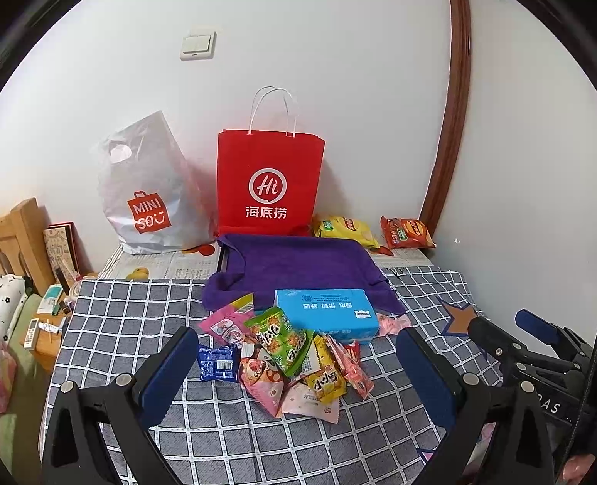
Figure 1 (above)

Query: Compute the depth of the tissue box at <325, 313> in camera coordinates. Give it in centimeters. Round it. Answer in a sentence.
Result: I'd estimate 34cm.
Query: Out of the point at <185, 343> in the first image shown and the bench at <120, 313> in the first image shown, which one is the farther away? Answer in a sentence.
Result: The bench at <120, 313> in the first image shown lies farther out.
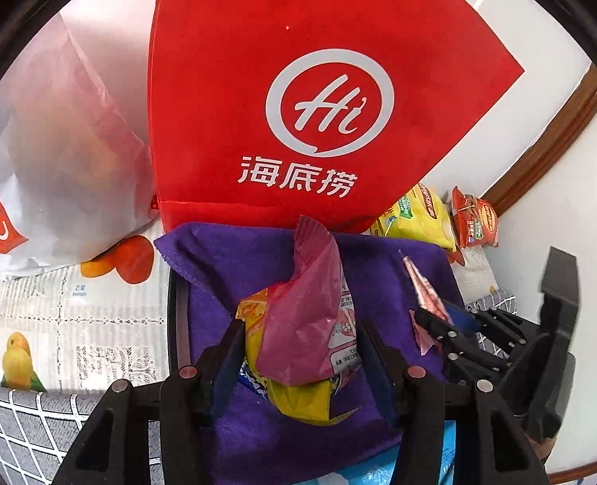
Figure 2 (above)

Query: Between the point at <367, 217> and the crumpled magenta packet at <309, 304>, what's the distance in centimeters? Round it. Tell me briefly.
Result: Just about 17cm.
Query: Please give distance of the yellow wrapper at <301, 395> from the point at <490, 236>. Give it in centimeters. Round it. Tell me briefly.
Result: About 56cm apart.
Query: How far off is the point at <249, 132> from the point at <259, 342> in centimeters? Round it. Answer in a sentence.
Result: I get 13cm.
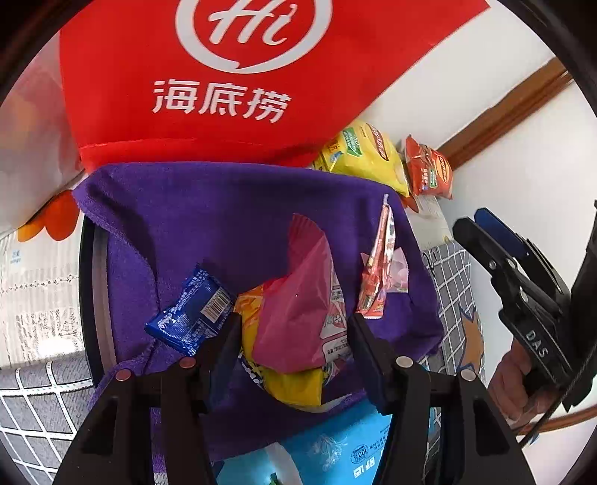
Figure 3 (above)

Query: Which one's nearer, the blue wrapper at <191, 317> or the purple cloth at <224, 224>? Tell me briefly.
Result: the blue wrapper
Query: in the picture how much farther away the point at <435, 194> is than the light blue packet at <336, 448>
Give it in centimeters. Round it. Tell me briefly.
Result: Looks like 31cm.
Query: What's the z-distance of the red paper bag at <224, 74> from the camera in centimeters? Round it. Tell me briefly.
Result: Maybe 10cm.
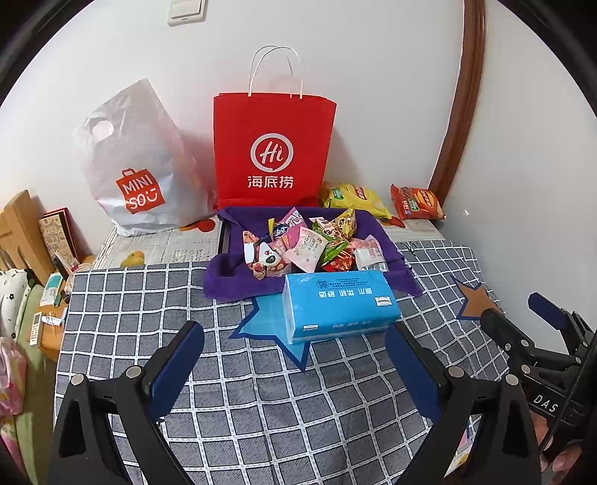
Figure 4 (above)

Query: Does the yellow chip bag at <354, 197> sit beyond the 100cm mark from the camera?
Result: no
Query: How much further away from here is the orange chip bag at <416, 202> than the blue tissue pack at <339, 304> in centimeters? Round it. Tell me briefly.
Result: About 31cm.
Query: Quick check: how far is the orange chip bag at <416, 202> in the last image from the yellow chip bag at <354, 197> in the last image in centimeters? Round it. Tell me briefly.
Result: About 22cm.
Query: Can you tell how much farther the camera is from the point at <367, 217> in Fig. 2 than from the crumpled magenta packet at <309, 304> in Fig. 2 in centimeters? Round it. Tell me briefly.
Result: About 15cm further away.
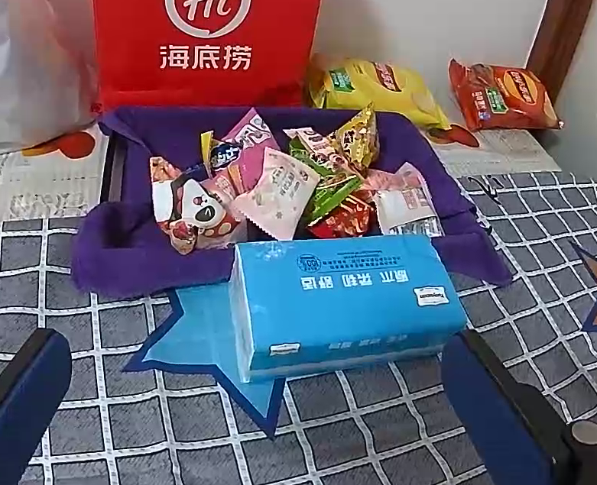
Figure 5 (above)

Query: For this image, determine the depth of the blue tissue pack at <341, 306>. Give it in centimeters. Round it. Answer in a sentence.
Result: The blue tissue pack at <341, 306> sits about 31cm away.
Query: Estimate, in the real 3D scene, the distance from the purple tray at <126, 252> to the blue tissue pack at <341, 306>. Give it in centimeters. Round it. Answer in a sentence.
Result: They're about 16cm apart.
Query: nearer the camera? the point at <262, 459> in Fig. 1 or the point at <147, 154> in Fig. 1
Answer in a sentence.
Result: It's the point at <262, 459> in Fig. 1.
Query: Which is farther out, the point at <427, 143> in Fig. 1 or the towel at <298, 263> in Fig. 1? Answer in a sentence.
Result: My answer is the point at <427, 143> in Fig. 1.
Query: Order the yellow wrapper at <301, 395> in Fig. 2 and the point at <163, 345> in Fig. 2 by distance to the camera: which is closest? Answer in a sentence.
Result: The yellow wrapper at <301, 395> in Fig. 2 is closest.
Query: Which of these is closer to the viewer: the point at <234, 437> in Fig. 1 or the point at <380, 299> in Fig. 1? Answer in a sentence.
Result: The closer one is the point at <234, 437> in Fig. 1.
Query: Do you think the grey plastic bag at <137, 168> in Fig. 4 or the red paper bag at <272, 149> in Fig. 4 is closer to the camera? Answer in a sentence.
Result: The grey plastic bag sits closer.
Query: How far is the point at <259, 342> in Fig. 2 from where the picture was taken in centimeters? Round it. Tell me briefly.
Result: Approximately 10cm.
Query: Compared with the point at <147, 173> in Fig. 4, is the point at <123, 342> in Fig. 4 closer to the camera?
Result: yes
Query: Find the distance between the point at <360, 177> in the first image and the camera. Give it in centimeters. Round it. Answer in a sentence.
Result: That's 70cm.
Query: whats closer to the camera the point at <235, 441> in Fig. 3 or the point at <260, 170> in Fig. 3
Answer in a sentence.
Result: The point at <235, 441> in Fig. 3 is nearer the lens.
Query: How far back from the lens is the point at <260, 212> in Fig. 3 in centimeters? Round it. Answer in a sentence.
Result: Its depth is about 20cm.
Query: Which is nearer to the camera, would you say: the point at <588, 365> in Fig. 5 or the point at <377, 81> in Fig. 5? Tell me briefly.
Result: Going with the point at <588, 365> in Fig. 5.
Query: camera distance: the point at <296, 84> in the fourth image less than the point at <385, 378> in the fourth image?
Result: no
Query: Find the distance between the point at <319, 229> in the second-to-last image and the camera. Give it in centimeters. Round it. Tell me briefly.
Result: 42cm.
